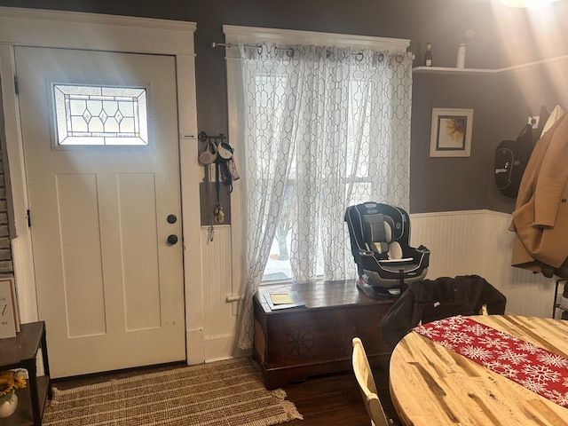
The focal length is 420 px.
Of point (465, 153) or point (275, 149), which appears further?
point (465, 153)

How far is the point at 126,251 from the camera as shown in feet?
9.10

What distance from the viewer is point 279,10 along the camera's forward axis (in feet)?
9.31

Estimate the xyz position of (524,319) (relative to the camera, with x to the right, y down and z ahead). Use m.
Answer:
(1.09, 0.48, 1.90)

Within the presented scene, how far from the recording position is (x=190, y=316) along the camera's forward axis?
293 cm

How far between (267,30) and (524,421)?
2540 millimetres

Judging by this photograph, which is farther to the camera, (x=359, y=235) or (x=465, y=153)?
(x=465, y=153)

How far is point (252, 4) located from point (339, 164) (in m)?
1.22

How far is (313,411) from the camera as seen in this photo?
246cm

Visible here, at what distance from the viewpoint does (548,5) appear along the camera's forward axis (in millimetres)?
2990

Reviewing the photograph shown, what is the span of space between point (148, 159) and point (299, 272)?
51.4 inches

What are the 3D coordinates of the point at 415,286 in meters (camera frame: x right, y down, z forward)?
(0.66, 0.37, 2.09)

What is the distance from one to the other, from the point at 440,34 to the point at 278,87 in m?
1.44

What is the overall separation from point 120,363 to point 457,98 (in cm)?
322

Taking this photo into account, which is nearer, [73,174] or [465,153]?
[73,174]

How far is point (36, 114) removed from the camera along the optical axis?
8.18 feet

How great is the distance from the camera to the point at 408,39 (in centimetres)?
316

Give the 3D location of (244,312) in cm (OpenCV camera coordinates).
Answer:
(-28, 71, 296)

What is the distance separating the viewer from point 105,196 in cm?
268

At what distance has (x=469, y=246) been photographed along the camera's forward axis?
3.63 m

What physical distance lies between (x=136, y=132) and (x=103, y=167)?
0.99 feet
